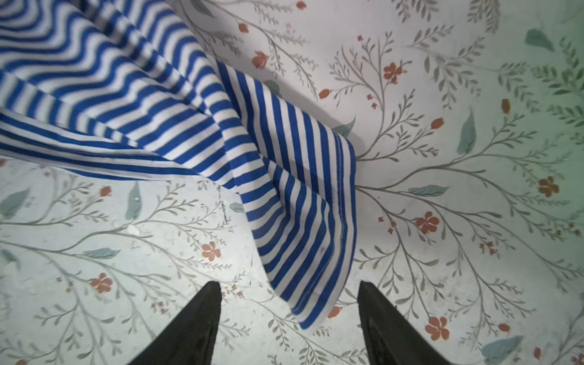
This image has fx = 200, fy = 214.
Sideways and up-down adjustment to point the claw at the cloth at (118, 102), in cm? Positive means right and up.
-9.9, +7.3
Along the tool's pointing axis, how far past the tip is the cloth at (118, 102), in cm?
5.9
